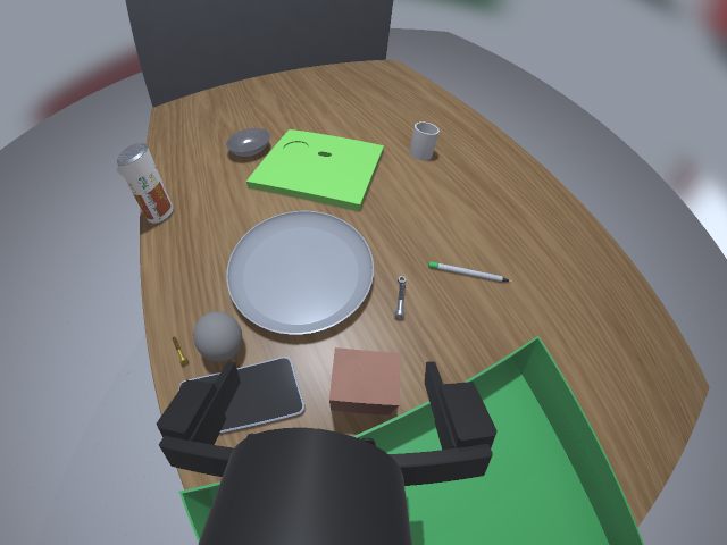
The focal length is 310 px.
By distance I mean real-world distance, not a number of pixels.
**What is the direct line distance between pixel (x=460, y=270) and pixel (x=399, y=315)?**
about 11.8 cm

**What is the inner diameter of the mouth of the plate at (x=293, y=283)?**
about 18.9 cm

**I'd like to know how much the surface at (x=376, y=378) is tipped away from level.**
about 0°

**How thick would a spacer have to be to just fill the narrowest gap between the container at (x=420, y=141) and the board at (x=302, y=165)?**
about 5.4 cm

